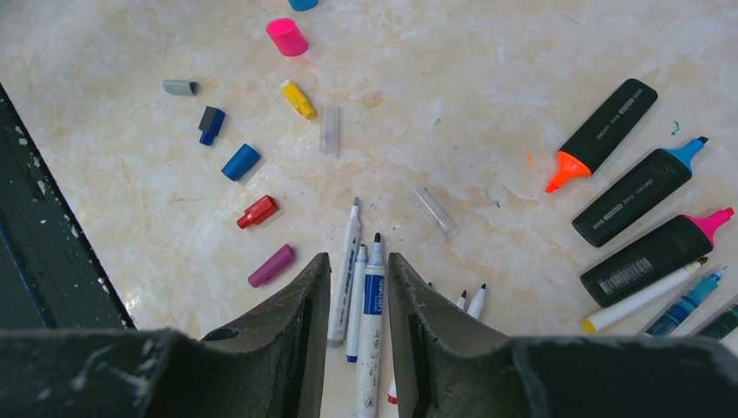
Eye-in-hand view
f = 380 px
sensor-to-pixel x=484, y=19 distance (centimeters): 30.3
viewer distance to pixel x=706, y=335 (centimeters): 22.8
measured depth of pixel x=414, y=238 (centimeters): 28.2
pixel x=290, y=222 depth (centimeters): 30.6
